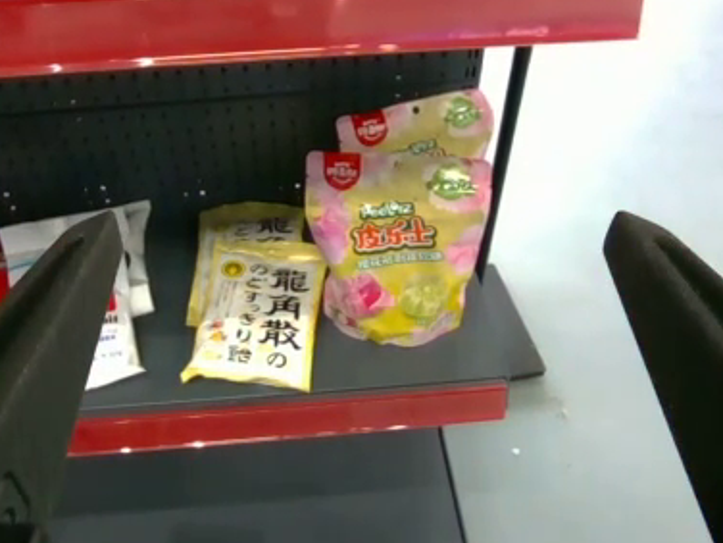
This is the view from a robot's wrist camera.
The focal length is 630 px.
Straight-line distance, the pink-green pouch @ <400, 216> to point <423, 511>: 22.0 inches.
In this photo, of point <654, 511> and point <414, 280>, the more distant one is point <654, 511>.
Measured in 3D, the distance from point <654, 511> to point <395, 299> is 30.8 inches.
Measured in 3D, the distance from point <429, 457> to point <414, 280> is 19.2 inches.
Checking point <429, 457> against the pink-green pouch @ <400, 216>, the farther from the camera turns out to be point <429, 457>.
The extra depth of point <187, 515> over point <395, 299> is 12.0 inches.
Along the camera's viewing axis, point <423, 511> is 38.3 inches out.
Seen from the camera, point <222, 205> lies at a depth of 32.0 inches.
